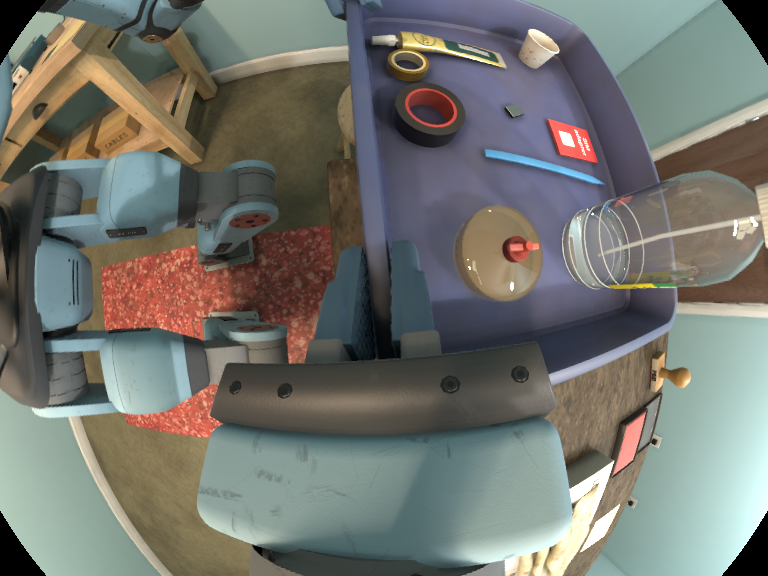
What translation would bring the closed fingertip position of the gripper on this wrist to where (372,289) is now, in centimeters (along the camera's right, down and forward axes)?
(-0.5, 0.8, -1.6)

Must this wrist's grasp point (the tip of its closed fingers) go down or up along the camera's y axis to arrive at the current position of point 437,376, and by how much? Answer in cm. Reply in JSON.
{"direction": "down", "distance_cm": 2.8}

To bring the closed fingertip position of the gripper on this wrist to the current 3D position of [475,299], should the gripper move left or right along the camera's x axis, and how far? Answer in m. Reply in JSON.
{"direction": "right", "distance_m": 0.064}

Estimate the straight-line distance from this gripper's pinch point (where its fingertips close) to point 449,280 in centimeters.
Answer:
6.4

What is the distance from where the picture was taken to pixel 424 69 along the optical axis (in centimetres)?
16.8

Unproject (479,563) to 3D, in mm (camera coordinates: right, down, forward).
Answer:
(19, 56, 31)

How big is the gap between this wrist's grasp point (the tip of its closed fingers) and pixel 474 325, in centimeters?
8.6

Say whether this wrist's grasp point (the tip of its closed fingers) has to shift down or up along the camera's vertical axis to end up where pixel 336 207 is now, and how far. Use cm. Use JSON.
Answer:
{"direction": "up", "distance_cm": 6.2}

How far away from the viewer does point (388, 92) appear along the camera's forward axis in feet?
0.58

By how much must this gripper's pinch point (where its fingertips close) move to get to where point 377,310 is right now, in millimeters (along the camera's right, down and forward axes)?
(-3, 17, -17)

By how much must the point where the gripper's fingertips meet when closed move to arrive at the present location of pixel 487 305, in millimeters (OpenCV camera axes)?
(73, 19, 48)

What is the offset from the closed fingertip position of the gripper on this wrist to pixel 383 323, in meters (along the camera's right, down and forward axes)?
(0.000, 0.022, -0.016)

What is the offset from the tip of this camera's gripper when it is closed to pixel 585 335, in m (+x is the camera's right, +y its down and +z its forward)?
(0.153, 0.043, 0.029)

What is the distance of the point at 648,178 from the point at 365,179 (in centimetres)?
27.0

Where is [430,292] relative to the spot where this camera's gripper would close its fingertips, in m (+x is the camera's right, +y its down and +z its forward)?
(0.031, 0.010, 0.045)

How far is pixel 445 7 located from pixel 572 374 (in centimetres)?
34.5

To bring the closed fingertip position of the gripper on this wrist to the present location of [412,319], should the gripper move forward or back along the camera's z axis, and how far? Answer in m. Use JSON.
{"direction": "back", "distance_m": 0.048}

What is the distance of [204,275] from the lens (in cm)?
91.1

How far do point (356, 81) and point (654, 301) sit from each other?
0.31m

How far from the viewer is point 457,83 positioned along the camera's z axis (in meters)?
0.18
